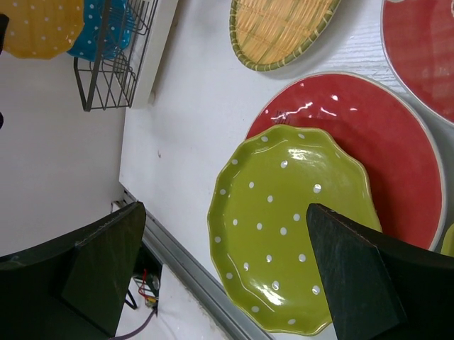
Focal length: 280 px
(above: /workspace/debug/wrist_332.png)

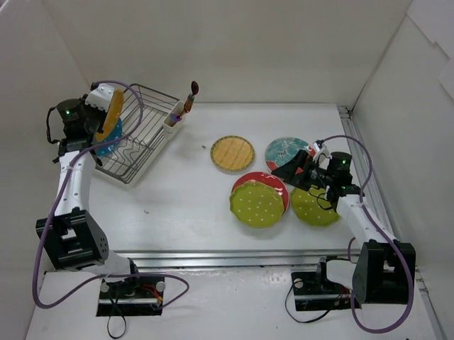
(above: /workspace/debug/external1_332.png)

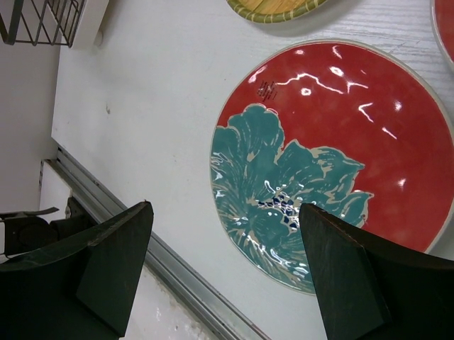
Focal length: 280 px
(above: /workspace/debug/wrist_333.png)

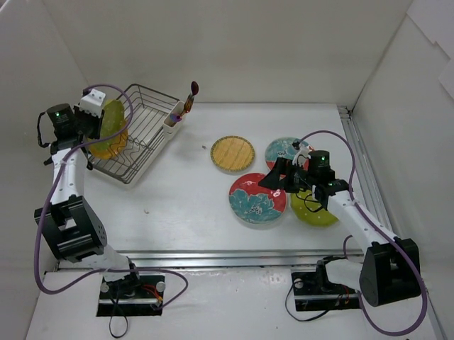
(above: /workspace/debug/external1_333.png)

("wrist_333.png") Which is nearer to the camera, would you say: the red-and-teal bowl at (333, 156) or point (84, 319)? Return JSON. {"answer": "point (84, 319)"}
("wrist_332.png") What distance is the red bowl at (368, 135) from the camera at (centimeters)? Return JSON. {"answer_cm": 22.7}
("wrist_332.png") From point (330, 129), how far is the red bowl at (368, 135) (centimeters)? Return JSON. {"answer_cm": 3.7}
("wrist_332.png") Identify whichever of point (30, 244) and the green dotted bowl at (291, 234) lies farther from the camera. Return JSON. {"answer": "point (30, 244)"}
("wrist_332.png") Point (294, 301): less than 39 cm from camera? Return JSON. {"answer": true}
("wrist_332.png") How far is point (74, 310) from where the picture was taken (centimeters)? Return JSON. {"answer_cm": 8.2}
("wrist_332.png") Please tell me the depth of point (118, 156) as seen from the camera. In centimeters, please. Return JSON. {"answer_cm": 85.1}
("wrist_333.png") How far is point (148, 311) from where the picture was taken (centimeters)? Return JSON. {"answer_cm": 43.8}
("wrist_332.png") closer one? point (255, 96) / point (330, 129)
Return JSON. {"answer": "point (330, 129)"}
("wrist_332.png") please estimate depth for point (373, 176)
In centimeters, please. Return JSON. {"answer_cm": 22.7}
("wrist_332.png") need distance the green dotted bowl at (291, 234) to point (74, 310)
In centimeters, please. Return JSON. {"answer_cm": 21.4}
